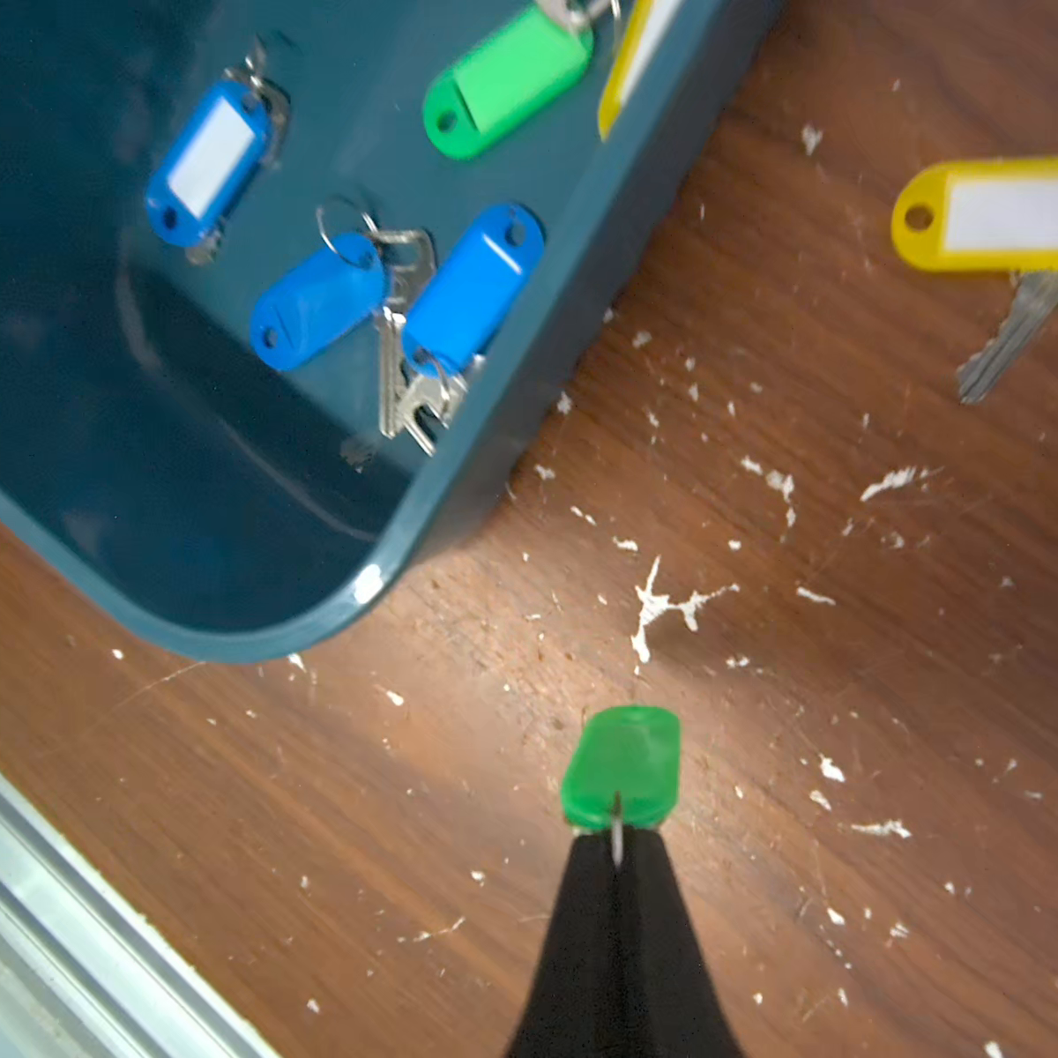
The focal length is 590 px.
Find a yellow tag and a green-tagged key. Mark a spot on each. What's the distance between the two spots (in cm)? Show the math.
Yellow tag: at (1026, 214), depth ≈ 13.5 cm
Green-tagged key: at (526, 63), depth ≈ 15.6 cm
Gap in the image plane ≈ 12.6 cm
Depth gap = 15.6 − 13.5 = 2.1 cm
Total distance = √(gap in the image plane² + depth gap²) = √(12.6² + 2.1²) = 12.8 cm
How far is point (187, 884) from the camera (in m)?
0.208
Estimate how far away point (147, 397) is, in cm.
17.8
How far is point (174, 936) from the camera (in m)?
0.210
